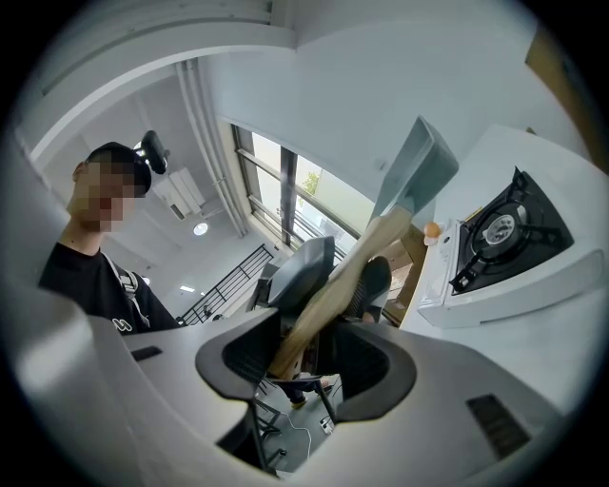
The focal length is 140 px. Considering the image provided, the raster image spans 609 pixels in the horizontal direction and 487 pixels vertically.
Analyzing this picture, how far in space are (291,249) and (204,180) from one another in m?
3.58

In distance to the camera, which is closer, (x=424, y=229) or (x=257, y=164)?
(x=424, y=229)

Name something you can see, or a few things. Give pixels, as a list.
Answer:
- stove [504, 234]
- handle [333, 291]
- pan [415, 175]

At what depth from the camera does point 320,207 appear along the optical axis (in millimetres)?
2447

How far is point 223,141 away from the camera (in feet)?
8.91

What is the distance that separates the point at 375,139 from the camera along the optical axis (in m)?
0.96

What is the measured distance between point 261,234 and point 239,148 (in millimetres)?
3027

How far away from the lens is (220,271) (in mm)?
5212

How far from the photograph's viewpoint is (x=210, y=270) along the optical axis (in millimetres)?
5155

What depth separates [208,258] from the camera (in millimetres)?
5399

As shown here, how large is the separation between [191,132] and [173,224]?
110.20 inches

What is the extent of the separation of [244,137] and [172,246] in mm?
4384

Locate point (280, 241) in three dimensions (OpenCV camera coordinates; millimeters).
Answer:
(-858, 35, 4957)

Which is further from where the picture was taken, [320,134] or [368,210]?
[368,210]

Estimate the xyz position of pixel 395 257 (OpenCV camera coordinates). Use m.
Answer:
(0.829, 0.158, 1.183)

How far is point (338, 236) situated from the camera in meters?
2.69

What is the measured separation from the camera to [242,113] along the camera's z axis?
1.71m
